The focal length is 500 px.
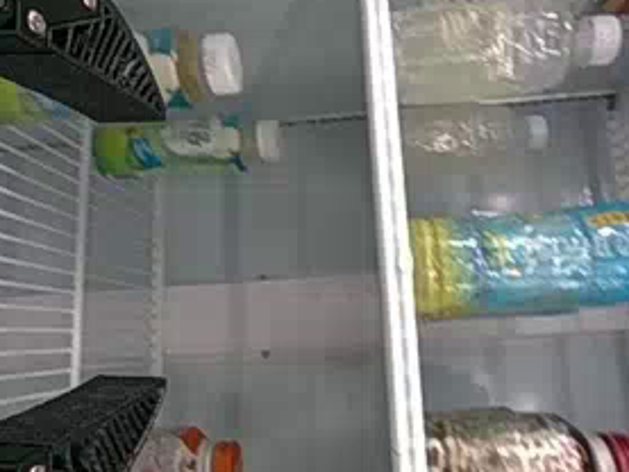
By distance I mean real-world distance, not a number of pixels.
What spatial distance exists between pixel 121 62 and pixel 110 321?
1.446ft

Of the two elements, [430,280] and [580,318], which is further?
[580,318]

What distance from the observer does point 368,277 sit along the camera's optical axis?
57.9 centimetres

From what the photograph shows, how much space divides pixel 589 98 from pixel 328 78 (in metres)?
0.316

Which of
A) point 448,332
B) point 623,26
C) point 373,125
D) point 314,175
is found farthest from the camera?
point 314,175

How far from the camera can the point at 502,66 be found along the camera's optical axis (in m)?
0.303

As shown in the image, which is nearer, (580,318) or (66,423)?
(66,423)

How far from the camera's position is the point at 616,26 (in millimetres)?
302

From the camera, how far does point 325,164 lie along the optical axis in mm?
627

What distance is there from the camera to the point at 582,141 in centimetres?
58.7

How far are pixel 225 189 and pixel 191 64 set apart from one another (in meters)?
0.320

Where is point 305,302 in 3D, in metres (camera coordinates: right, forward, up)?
(-0.010, 0.587, -0.080)

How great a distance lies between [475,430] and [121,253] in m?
0.446

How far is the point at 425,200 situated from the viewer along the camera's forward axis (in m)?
0.598

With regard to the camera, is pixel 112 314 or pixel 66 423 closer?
pixel 66 423

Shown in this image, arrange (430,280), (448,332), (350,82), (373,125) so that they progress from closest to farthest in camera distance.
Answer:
1. (373,125)
2. (430,280)
3. (350,82)
4. (448,332)

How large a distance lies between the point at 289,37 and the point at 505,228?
265 millimetres

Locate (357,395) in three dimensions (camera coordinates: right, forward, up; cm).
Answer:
(5.1, 56.8, -18.7)

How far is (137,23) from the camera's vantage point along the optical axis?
0.414 m

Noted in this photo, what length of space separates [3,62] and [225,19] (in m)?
0.320

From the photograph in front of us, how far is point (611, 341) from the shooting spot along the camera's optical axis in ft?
1.790

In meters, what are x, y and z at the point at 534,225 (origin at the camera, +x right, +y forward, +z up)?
(0.134, 0.293, 0.006)

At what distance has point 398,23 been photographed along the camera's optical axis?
306mm
